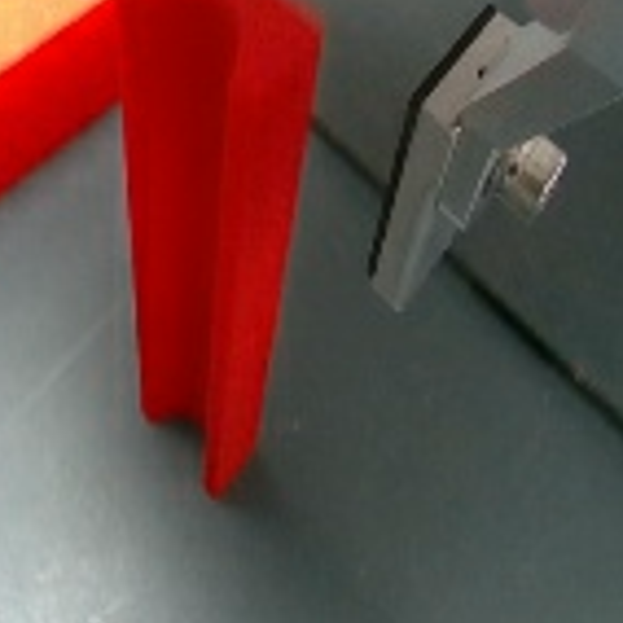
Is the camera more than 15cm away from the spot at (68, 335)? Yes.
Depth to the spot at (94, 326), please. 26.6cm.
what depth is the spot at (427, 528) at 25.8cm.
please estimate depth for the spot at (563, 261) 28.1cm.
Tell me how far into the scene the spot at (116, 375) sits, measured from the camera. 26.0cm.
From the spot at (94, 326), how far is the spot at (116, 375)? 1.9cm.
